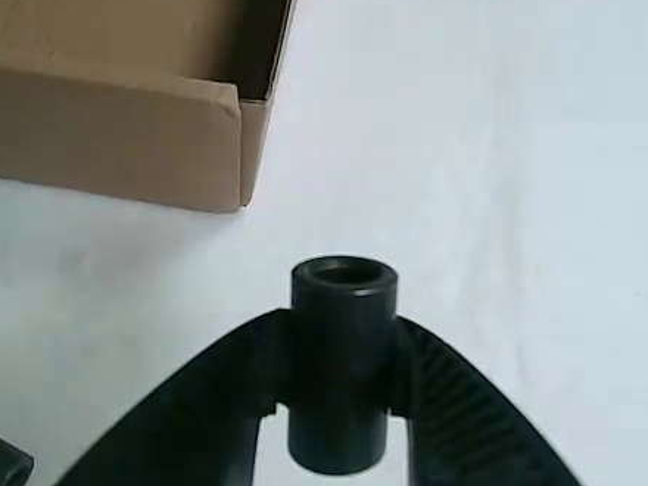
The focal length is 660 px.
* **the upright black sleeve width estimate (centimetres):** 2.0
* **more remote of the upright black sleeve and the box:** box
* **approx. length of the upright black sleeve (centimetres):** 4.4
